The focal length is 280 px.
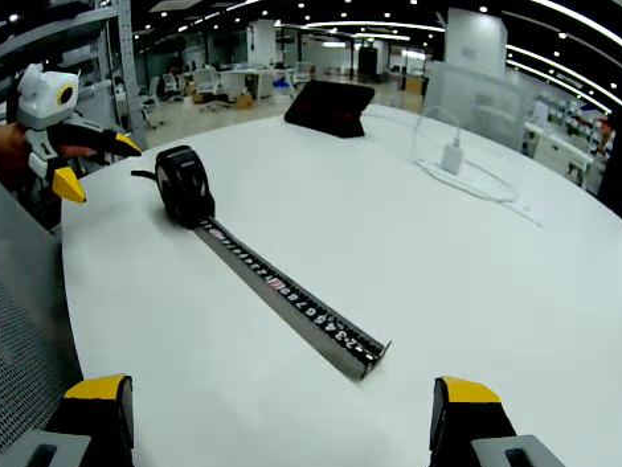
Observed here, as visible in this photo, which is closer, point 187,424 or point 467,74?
point 187,424

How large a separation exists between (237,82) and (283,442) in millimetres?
4785

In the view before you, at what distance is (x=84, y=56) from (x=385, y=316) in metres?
2.36

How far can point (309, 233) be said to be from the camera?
28.5 centimetres

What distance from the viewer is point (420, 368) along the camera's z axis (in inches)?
6.62

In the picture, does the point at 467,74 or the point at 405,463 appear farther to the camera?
the point at 467,74

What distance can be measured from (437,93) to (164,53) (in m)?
5.84

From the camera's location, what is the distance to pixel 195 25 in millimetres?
4401

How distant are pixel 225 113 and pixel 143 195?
3687 mm

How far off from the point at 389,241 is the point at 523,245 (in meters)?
0.20

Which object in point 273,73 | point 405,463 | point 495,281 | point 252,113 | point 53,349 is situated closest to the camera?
point 405,463

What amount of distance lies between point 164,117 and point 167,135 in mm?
1209

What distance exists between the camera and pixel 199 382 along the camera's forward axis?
0.15m

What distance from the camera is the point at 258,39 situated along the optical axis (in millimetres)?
4658

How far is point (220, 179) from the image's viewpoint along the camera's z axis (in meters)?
0.38

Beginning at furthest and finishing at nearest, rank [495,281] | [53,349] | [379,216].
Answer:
[379,216], [495,281], [53,349]

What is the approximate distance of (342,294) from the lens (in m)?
0.22

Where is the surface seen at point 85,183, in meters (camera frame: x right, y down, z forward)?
(-0.430, -0.102, 0.404)

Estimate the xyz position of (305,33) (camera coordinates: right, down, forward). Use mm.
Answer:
(-16, -4353, 4974)

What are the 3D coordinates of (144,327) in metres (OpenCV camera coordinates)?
(-0.126, 0.072, 0.179)

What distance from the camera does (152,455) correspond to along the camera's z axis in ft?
0.34

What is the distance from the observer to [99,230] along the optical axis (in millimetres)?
277

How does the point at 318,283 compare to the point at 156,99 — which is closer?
the point at 318,283
